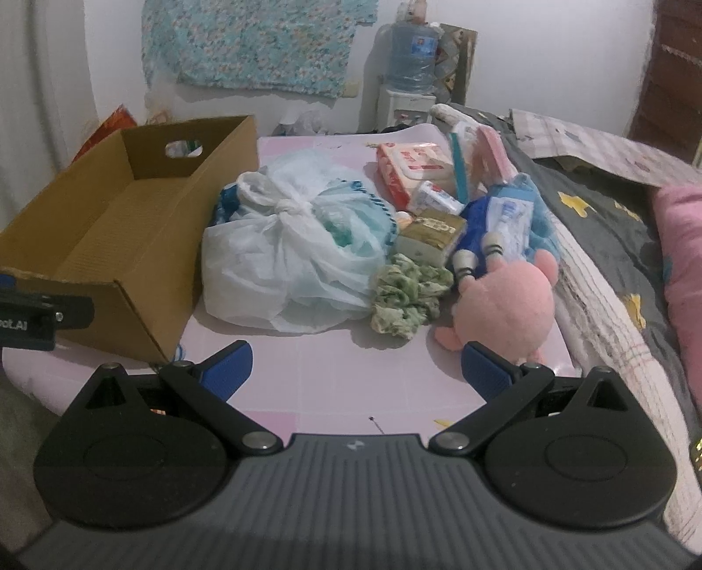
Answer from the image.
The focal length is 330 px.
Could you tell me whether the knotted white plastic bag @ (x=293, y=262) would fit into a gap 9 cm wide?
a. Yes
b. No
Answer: b
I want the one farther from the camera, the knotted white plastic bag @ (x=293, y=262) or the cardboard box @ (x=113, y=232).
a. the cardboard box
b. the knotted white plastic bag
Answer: a
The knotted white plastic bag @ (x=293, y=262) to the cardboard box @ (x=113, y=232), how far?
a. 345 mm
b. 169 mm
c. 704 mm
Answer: a
